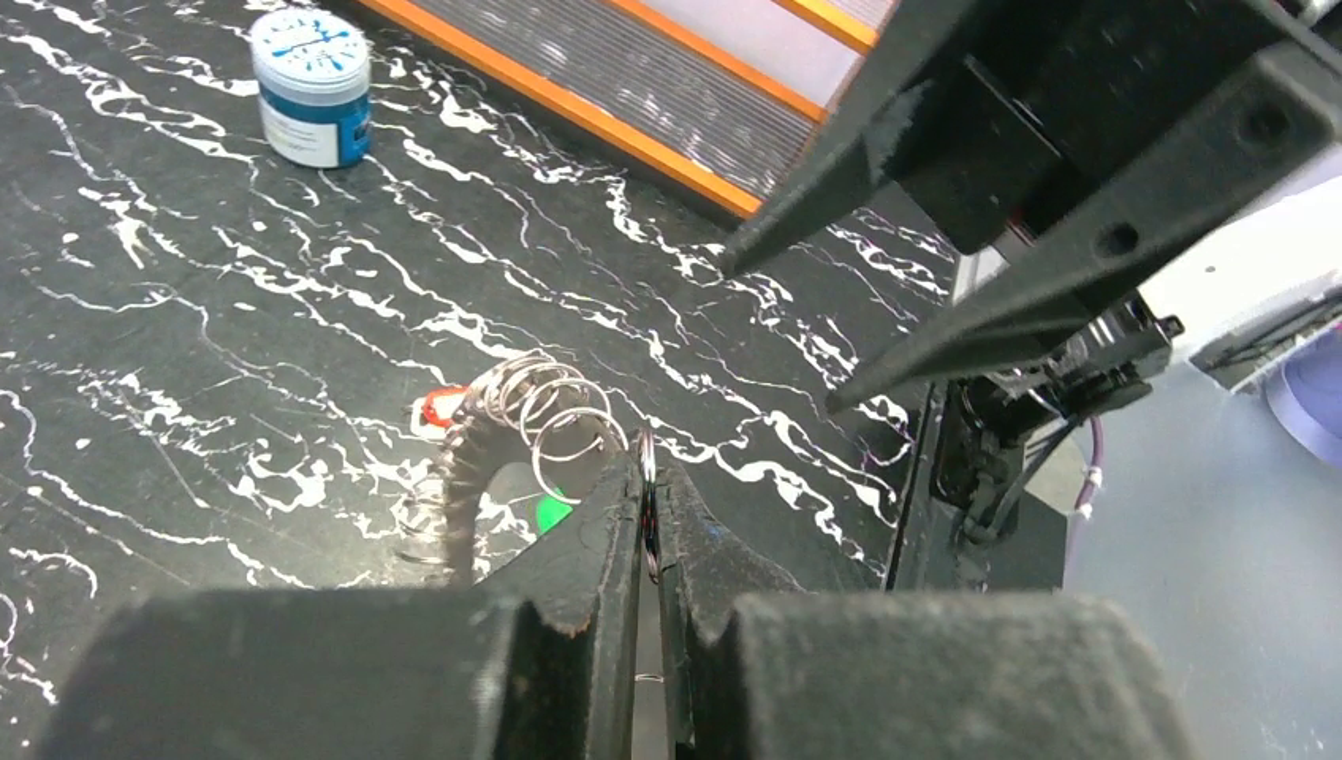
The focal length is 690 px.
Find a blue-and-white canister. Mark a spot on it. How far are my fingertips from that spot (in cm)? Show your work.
Where the fingertips would meet: at (647, 468), depth ≈ 14.9 cm
Blue-and-white canister: at (309, 51), depth ≈ 39.7 cm
Forward = object depth - fingertip depth = 39.7 - 14.9 = 24.8 cm
Right of the fingertips ≈ -20.2 cm
Down from the fingertips ≈ -21.4 cm
Distance = sqrt(forward^2 + right^2 + down^2) = sqrt(24.8^2 + (-20.2)^2 + (-21.4)^2) = 38.5 cm
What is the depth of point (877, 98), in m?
0.184
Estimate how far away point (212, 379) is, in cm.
35.4
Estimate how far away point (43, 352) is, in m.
0.332
